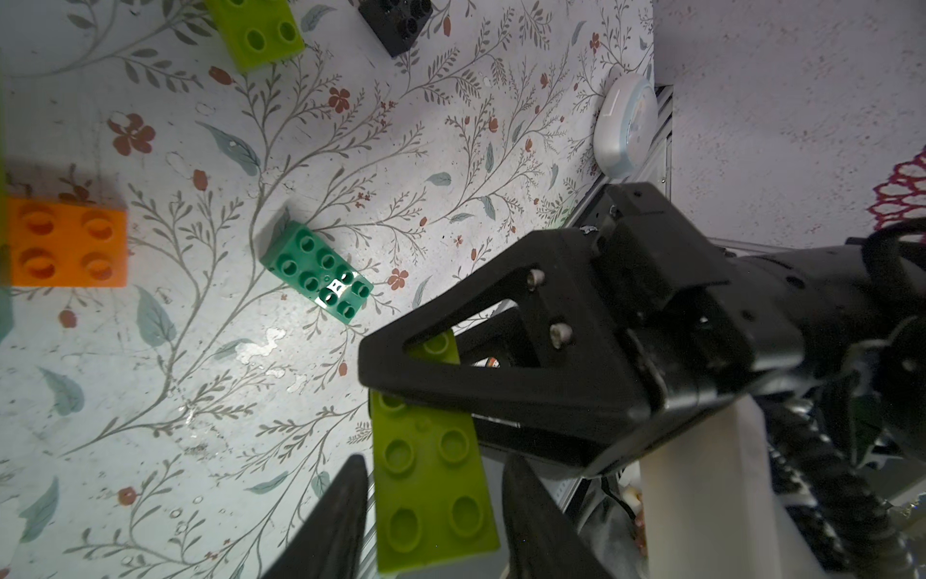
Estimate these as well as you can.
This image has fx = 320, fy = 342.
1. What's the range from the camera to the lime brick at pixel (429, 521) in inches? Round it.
~3 in
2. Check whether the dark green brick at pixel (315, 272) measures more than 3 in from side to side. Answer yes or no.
no
